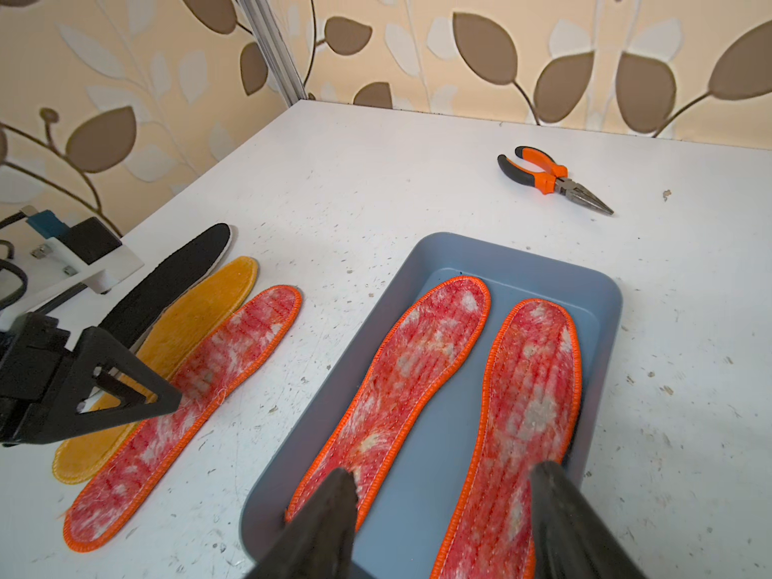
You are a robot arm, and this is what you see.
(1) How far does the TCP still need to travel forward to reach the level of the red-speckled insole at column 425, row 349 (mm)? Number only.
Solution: 181
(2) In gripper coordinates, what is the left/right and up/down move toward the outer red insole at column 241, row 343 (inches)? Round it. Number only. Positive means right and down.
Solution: [-8, 4]
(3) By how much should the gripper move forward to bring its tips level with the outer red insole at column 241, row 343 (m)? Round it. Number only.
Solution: 0.22
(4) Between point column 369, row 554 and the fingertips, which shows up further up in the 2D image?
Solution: the fingertips
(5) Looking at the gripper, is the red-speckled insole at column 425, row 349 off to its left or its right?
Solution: left
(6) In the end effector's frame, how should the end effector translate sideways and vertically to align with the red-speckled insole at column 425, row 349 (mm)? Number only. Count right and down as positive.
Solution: [-12, 83]
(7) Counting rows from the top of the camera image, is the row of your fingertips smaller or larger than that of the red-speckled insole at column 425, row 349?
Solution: larger
